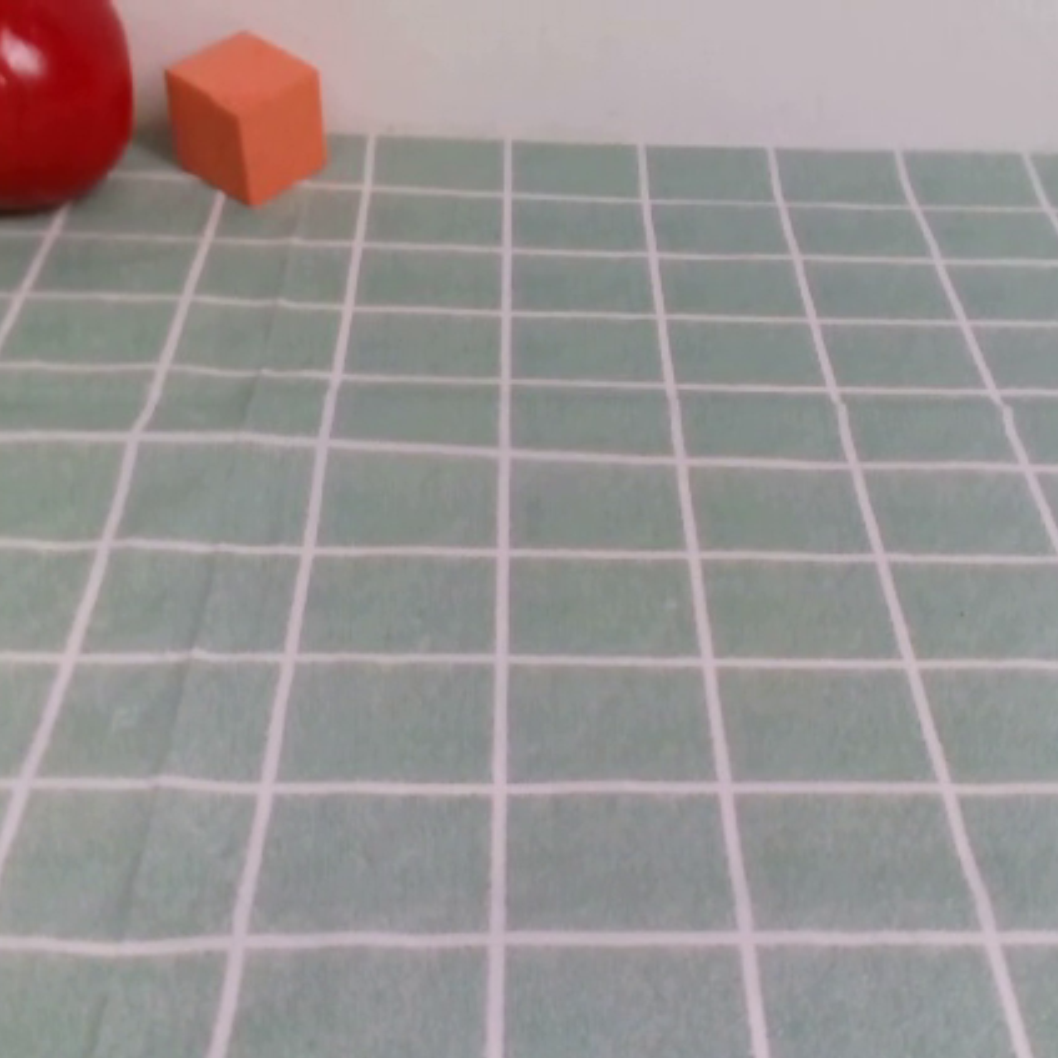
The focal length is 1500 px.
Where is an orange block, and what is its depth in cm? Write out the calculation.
Position in the image: (245, 101)
Edge pixels: (173, 127), (319, 110)
Size in pixels = √((319 - 173)² + (127 - 110)²) = 147 px
Actual size ≈ 4.9 cm
Depth = focal length · actual size / size in pixels = 1500 · 4.9 / 147 = 50.0 cm
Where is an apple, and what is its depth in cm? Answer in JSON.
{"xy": [1, 93], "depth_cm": 45.1}
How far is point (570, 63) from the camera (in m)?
0.547
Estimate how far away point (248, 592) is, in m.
0.364
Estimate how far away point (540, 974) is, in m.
0.290
